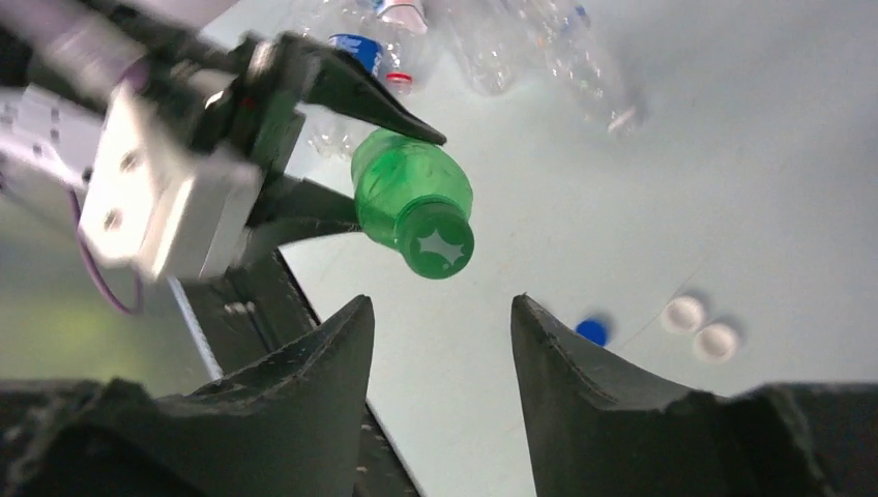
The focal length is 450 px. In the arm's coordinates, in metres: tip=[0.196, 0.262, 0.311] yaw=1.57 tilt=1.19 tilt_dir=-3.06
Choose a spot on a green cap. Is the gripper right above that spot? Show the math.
Green cap: at (434, 232)
Going straight down, the gripper lands at: (509, 355)
Offset right in the image ~ -0.006 m
Offset up in the image ~ 0.031 m
Image right, in the arm's axes = (cos(yaw), sin(yaw)) = (cos(1.57), sin(1.57)) = (0.001, 1.000)
Image up, in the arm's axes = (-sin(yaw), cos(yaw)) = (-1.000, 0.001)
Move = offset right * image right + offset up * image up = -0.006 * (0.001, 1.000) + 0.031 * (-1.000, 0.001) = (-0.031, -0.006) m
Goal = tip + move = (0.196, 0.262) + (-0.031, -0.006) = (0.165, 0.256) m
Distance to move = sqrt((-0.031)**2 + (-0.006)**2) = 0.032 m
Lined up (within 0.02 m)? 0.032 >= 0.02, so no
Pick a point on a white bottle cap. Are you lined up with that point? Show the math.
White bottle cap: at (684, 313)
Going straight down, the gripper lands at: (509, 355)
Offset right in the image ~ 0.162 m
Offset up in the image ~ 0.033 m
Image right, in the arm's axes = (cos(yaw), sin(yaw)) = (cos(1.57), sin(1.57)) = (0.001, 1.000)
Image up, in the arm's axes = (-sin(yaw), cos(yaw)) = (-1.000, 0.001)
Move = offset right * image right + offset up * image up = 0.162 * (0.001, 1.000) + 0.033 * (-1.000, 0.001) = (-0.033, 0.162) m
Goal = tip + move = (0.196, 0.262) + (-0.033, 0.162) = (0.163, 0.424) m
Distance to move = sqrt((-0.033)**2 + 0.162**2) = 0.165 m
Lined up (within 0.02 m)? 0.165 >= 0.02, so no
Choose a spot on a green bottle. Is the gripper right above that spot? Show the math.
Green bottle: at (412, 191)
Going straight down, the gripper lands at: (509, 355)
Offset right in the image ~ -0.020 m
Offset up in the image ~ 0.057 m
Image right, in the arm's axes = (cos(yaw), sin(yaw)) = (cos(1.57), sin(1.57)) = (0.001, 1.000)
Image up, in the arm's axes = (-sin(yaw), cos(yaw)) = (-1.000, 0.001)
Move = offset right * image right + offset up * image up = -0.020 * (0.001, 1.000) + 0.057 * (-1.000, 0.001) = (-0.057, -0.020) m
Goal = tip + move = (0.196, 0.262) + (-0.057, -0.020) = (0.139, 0.242) m
Distance to move = sqrt((-0.057)**2 + (-0.020)**2) = 0.060 m
Lined up (within 0.02 m)? 0.060 >= 0.02, so no
